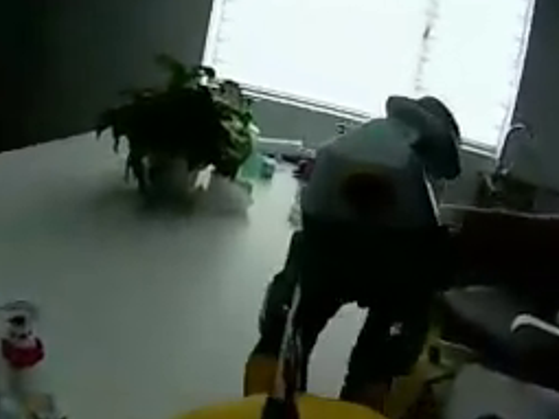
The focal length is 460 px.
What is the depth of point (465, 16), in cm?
218.2
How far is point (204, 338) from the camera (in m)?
0.67
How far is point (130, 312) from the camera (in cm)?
68.9
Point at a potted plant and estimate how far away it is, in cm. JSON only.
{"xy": [187, 126], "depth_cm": 111.5}
